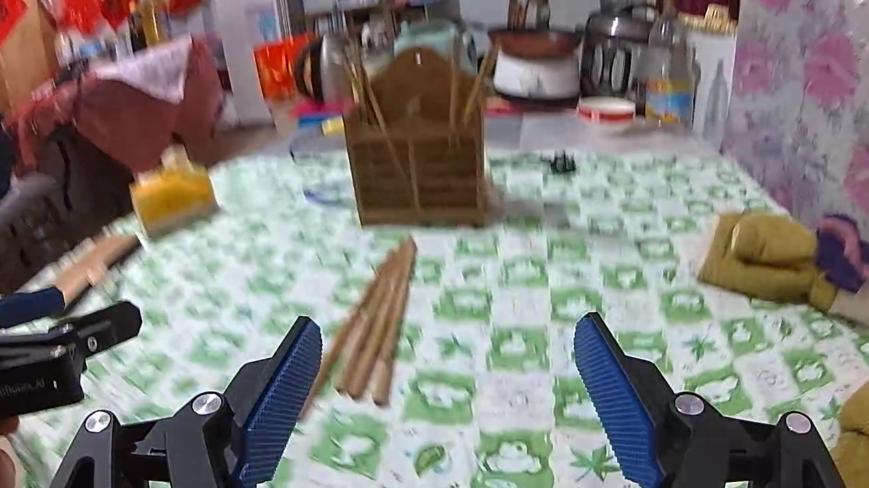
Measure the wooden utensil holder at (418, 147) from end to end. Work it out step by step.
Physical size ≈ 19.8 cm
Edges: (410, 50), (418, 224)
Size in the image = √((418 − 410)² + (224 − 50)²) = 174 px
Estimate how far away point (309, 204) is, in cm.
52.9
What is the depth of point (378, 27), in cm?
207.3
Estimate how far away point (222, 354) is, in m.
0.28
